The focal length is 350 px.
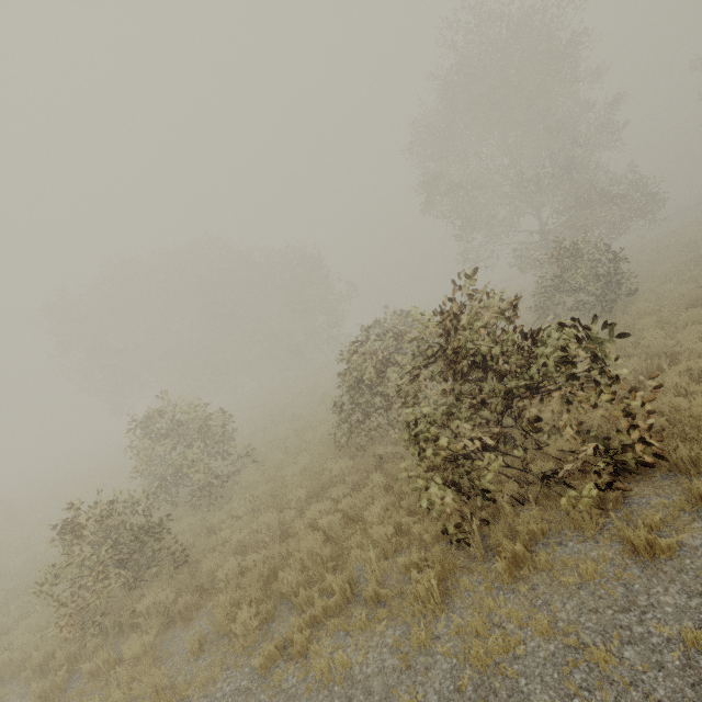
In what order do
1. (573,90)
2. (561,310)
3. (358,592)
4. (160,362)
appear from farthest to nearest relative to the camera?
(160,362)
(573,90)
(561,310)
(358,592)

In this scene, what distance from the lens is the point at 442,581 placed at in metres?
4.82

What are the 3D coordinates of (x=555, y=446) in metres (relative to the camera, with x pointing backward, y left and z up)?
(-6.14, -3.58, -1.68)

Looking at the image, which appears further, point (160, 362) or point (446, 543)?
point (160, 362)

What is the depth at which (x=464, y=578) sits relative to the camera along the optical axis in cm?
457

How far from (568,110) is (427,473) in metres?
28.3

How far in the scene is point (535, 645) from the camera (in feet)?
11.8

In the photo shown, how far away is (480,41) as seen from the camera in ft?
66.6

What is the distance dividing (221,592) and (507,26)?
2859cm

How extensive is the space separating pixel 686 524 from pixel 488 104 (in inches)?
955

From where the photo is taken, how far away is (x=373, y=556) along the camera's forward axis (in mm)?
5305

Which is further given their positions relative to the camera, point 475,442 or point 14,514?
point 14,514

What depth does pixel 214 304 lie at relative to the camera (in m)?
31.5

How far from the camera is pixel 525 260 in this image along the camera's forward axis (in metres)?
23.0

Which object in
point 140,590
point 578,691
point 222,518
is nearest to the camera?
point 578,691

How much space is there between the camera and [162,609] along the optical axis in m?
6.38

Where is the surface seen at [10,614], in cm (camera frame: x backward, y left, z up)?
(-935, 907, -703)

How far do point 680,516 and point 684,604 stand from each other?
1.31m

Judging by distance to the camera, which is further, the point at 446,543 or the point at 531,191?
the point at 531,191

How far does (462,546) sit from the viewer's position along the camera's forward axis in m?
5.30

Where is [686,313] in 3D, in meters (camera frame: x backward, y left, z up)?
(-10.44, -9.96, 1.13)

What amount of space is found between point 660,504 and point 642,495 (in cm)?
34
